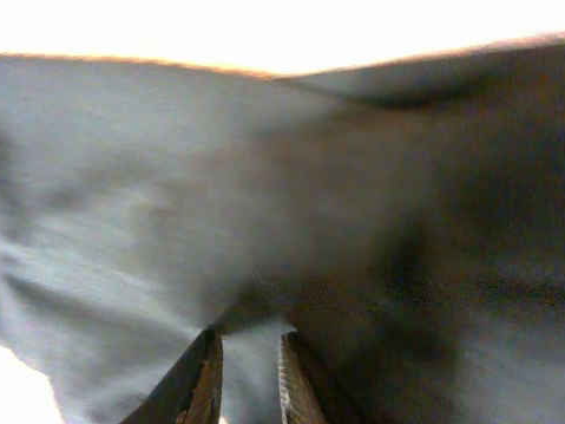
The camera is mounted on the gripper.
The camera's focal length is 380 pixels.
Looking through the camera, the spot at 494,46 is about four inches away.
The spot at 474,71 has a depth from the camera of four inches.
The spot at 447,106 lies at roughly four inches from the camera.
The range from the camera to the spot at 452,46 is four inches.
The spot at 492,46 sits four inches from the camera.
Along the camera's viewing axis, the spot at 433,99 is four inches out.
